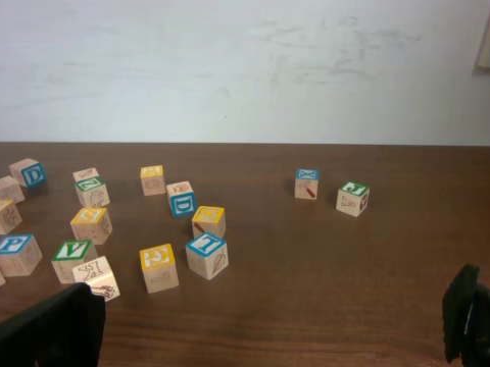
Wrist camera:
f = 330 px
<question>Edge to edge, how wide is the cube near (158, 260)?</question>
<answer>about 2.9 centimetres</answer>
